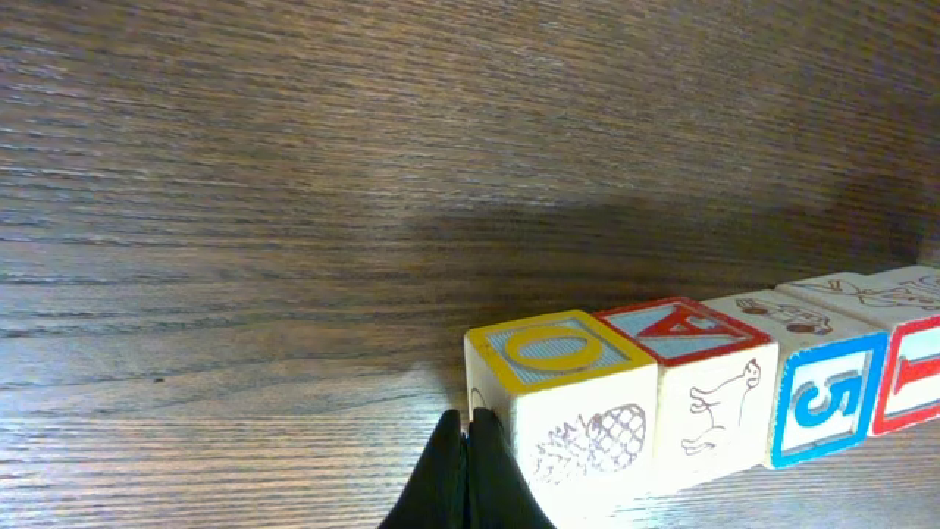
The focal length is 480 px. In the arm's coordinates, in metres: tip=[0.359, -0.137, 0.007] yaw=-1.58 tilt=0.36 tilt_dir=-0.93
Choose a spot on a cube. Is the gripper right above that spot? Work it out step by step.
Cube: pixel (563, 376)
Spot straight below the gripper: (445, 391)
Error right in the picture ≈ 0.015 m
Error up in the picture ≈ 0.015 m
Picture right, in the arm's axes = (cos(yaw), sin(yaw)) = (cos(-1.58), sin(-1.58)) = (-0.009, -1.000)
Picture up, in the arm's axes = (-sin(yaw), cos(yaw)) = (1.000, -0.009)
Move = error right · picture right + error up · picture up = 0.015 · (-0.009, -1.000) + 0.015 · (1.000, -0.009) = (0.015, -0.015) m
New position = tip + move = (0.359, -0.137) + (0.015, -0.015) = (0.374, -0.152) m
Distance to move = √(0.015² + (-0.015)²) = 0.021 m
Lined up (within 0.02 m)? 0.021 ≥ 0.02, so no
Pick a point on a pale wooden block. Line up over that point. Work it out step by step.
Pale wooden block: pixel (713, 353)
Spot straight below the gripper: (445, 391)
Error right in the picture ≈ 0.048 m
Error up in the picture ≈ 0.016 m
Picture right, in the arm's axes = (cos(yaw), sin(yaw)) = (cos(-1.58), sin(-1.58)) = (-0.009, -1.000)
Picture up, in the arm's axes = (-sin(yaw), cos(yaw)) = (1.000, -0.009)
Move = error right · picture right + error up · picture up = 0.048 · (-0.009, -1.000) + 0.016 · (1.000, -0.009) = (0.016, -0.048) m
New position = tip + move = (0.359, -0.137) + (0.016, -0.048) = (0.375, -0.185) m
Distance to move = √(0.016² + (-0.048)²) = 0.051 m
Lined up before moving (within 0.02 m)? 0.051 ≥ 0.02, so no
